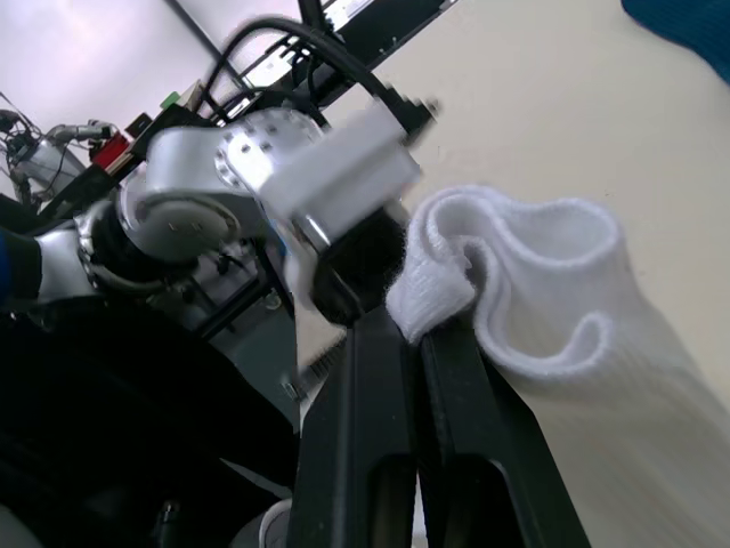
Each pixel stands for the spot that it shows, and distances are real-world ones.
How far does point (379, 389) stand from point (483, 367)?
0.63 inches

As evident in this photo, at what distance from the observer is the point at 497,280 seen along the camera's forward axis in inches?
3.17

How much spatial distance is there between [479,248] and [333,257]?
7.4 cm

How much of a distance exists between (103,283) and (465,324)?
0.902ft

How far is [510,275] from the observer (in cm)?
8.2

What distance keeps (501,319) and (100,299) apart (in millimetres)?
291

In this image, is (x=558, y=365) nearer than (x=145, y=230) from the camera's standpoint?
Yes

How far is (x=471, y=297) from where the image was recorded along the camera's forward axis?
0.078 metres

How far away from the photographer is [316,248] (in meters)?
0.145

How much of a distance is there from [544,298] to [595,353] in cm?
1.2

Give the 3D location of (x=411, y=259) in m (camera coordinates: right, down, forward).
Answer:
(0.009, -0.002, 0.083)

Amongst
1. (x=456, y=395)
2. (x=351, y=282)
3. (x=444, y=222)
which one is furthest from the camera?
(x=351, y=282)

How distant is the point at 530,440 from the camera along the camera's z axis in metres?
0.062

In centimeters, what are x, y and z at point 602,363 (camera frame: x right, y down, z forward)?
(3.9, 1.5, 7.3)

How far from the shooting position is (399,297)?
0.264ft

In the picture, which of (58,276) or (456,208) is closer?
(456,208)

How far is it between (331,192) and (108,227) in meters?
0.190

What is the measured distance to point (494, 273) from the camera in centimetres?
8.1

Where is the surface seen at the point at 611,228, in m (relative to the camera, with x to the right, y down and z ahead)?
(0.045, -0.008, 0.080)

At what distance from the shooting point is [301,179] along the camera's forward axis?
0.457 ft

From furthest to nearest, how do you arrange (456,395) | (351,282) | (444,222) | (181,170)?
1. (181,170)
2. (351,282)
3. (444,222)
4. (456,395)

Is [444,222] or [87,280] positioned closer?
[444,222]

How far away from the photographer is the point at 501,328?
3.03 inches
